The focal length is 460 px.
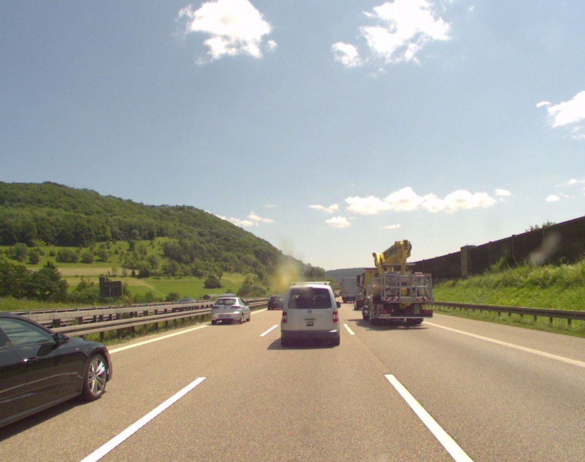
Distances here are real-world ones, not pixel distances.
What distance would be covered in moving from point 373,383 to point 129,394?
12.8 feet

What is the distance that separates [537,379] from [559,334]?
871cm

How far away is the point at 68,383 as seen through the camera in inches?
285

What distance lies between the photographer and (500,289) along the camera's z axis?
107 feet

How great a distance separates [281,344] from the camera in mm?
12940

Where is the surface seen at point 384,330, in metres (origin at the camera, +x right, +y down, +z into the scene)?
(3.73, 4.00, 18.21)

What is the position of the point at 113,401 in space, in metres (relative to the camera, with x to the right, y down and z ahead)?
(-2.65, 2.50, 6.68)

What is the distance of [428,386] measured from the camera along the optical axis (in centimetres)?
703

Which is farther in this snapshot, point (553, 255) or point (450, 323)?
point (553, 255)

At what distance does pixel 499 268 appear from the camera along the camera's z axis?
37023mm

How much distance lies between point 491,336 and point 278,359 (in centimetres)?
794

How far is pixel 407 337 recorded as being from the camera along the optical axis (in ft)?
48.5

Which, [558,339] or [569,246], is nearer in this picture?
[558,339]

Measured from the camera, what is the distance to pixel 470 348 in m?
11.6

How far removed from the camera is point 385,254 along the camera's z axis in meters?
26.2

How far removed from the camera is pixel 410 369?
8.59m

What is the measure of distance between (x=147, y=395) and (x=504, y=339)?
10.8 meters

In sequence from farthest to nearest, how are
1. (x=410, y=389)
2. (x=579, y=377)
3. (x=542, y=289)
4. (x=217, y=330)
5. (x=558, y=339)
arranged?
1. (x=542, y=289)
2. (x=217, y=330)
3. (x=558, y=339)
4. (x=579, y=377)
5. (x=410, y=389)

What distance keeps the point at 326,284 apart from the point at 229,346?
3.42m

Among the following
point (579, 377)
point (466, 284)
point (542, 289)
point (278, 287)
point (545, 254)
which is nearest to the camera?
point (579, 377)

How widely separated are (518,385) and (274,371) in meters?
4.41

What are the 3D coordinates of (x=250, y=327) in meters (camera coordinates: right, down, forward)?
(-1.92, 4.43, 20.95)
